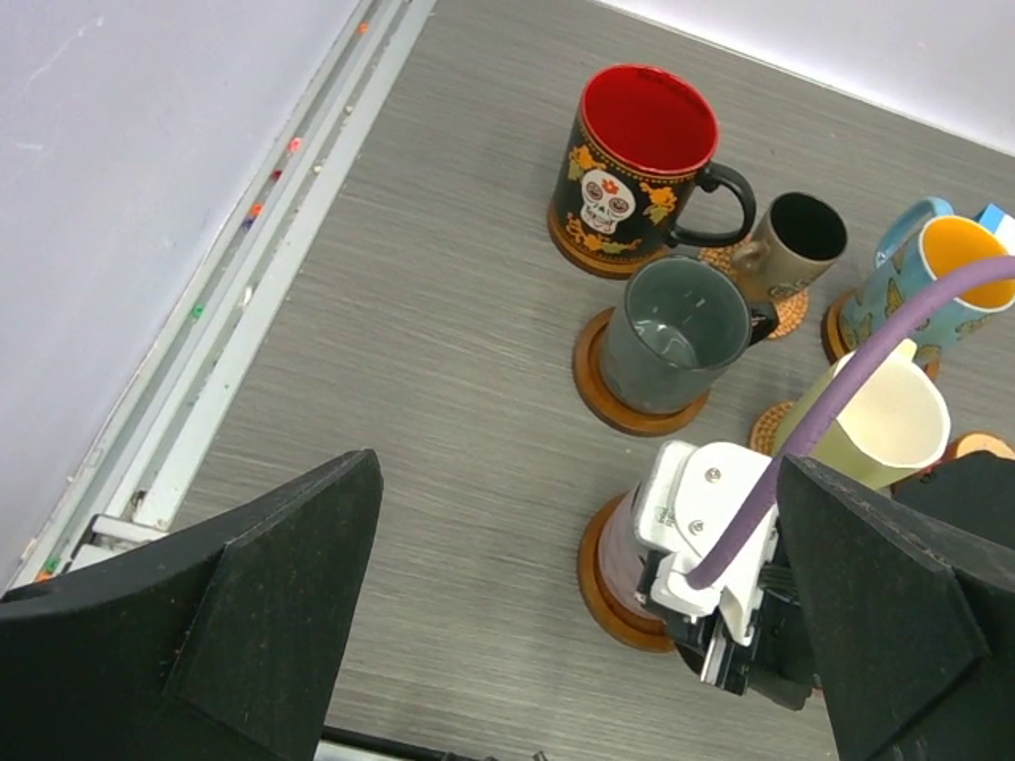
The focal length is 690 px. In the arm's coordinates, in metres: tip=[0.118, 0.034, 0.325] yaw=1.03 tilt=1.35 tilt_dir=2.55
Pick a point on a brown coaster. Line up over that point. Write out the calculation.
Brown coaster: pixel (630, 420)
Going straight down, the gripper lands at: (465, 640)
Offset right in the image ~ 0.107 m
Offset up in the image ~ 0.153 m
Image right, in the arm's axes = (cos(yaw), sin(yaw)) = (cos(1.03), sin(1.03)) = (0.515, 0.857)
Image up, in the arm's axes = (-sin(yaw), cos(yaw)) = (-0.857, 0.515)
Move = offset right * image right + offset up * image up = 0.107 * (0.515, 0.857) + 0.153 * (-0.857, 0.515) = (-0.076, 0.170) m
Target = tip + move = (0.118, 0.034) + (-0.076, 0.170) = (0.042, 0.204) m
Length of the move = sqrt((-0.076)**2 + 0.170**2) = 0.186 m
Lined up before moving (within 0.02 m)? 0.186 >= 0.02, so no
